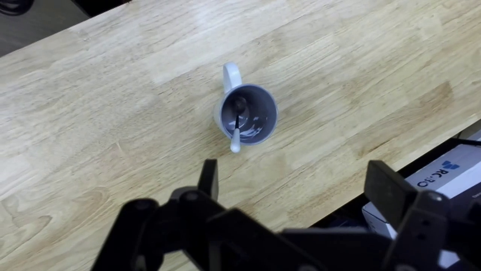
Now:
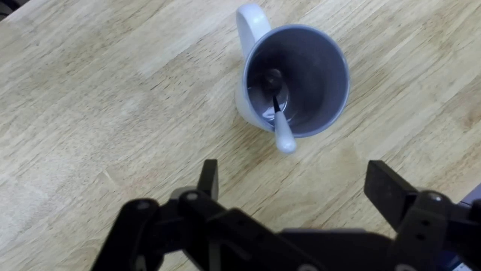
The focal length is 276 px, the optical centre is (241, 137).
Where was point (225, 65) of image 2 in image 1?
[211, 87]
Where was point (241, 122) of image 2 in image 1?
[214, 126]
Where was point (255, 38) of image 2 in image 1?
[231, 85]
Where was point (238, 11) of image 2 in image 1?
[224, 65]
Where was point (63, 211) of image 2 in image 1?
[83, 164]
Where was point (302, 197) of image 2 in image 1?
[245, 183]
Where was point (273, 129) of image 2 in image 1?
[231, 137]
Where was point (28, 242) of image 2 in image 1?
[55, 181]
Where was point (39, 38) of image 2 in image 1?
[89, 46]
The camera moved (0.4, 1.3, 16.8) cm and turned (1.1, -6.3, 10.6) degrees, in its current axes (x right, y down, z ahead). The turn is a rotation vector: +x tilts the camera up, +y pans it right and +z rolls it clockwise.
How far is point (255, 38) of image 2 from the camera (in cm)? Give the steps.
Match in image 1: (231, 85)
Lens distortion: small
With the camera's turn undone = (231, 85) rotated by (-1.1, 6.3, -10.6) degrees = (252, 90)
Shift in y = 90 − 38 = 52 px
Pixels from centre = 90 − 137 = -47 px
Depth = (focal length × move down − pixels from centre × move ahead) ÷ shift = (276 × 1.3 − (-47) × 16.8) ÷ 52 = (358.8 − (-789.6)) ÷ 52 = 1148.4 ÷ 52 = 22.1 cm
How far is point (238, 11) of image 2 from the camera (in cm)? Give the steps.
Match in image 1: (224, 65)
Lens distortion: small
With the camera's turn undone = (224, 65) rotated by (-1.1, 6.3, -10.6) degrees = (242, 72)
Shift in y = 72 − 11 = 61 px
Pixels from centre = 72 − 137 = -65 px
Depth = (focal length × move down − pixels from centre × move ahead) ÷ shift = (276 × 1.3 − (-65) × 16.8) ÷ 61 = (358.8 − (-1092)) ÷ 61 = 1450.8 ÷ 61 = 23.8 cm
